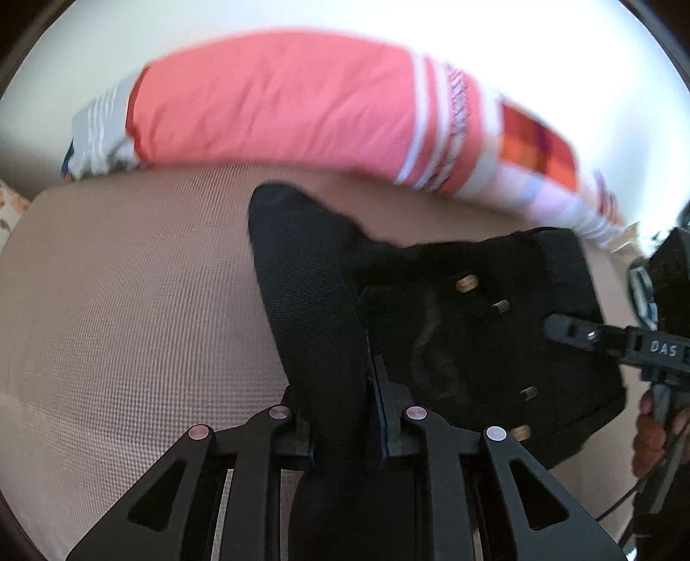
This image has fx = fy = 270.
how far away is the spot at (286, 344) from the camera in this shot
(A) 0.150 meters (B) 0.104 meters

B

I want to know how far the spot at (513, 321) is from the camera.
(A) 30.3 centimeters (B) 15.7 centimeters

B

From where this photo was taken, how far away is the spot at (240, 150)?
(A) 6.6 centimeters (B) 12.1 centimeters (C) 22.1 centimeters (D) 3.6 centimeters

C

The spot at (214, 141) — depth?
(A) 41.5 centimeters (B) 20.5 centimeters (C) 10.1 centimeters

B

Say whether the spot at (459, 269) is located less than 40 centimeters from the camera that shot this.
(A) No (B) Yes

B

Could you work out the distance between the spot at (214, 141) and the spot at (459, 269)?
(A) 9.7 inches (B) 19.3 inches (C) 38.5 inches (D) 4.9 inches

A

